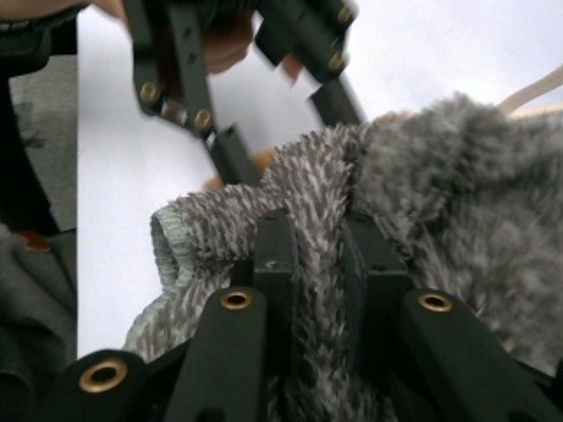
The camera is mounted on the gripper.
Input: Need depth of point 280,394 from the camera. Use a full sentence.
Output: In this image, the depth of point 280,394 is roughly 7.7 centimetres.
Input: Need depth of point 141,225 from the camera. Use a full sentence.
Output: In this image, the depth of point 141,225 is roughly 24.9 centimetres.
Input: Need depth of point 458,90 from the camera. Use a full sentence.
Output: In this image, the depth of point 458,90 is roughly 30.8 centimetres.
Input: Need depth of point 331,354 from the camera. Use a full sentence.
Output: In this image, the depth of point 331,354 is roughly 8.1 centimetres.
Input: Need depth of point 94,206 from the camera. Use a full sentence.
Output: In this image, the depth of point 94,206 is roughly 25.9 centimetres.
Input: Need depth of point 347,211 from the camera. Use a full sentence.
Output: In this image, the depth of point 347,211 is roughly 10.2 centimetres.
